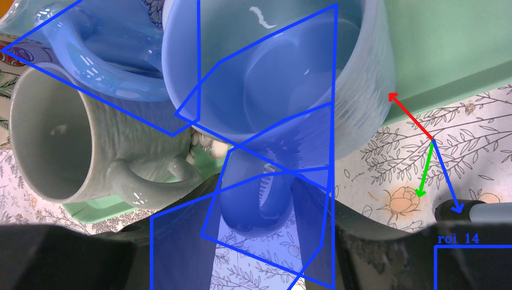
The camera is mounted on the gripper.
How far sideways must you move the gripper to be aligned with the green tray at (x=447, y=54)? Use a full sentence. Taken left-right from the claw, the green tray at (x=447, y=54) is located 4.4 inches to the right.
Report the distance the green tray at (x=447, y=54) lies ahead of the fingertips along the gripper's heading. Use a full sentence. The axial distance from the jaws to the green tray at (x=447, y=54) is 2.3 inches.
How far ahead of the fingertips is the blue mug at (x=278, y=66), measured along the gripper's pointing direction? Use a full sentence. The approach-axis offset between the TCP and the blue mug at (x=278, y=66) is 2.5 inches.
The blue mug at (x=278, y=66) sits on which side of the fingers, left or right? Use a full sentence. Relative to my fingers, the blue mug at (x=278, y=66) is on my right.
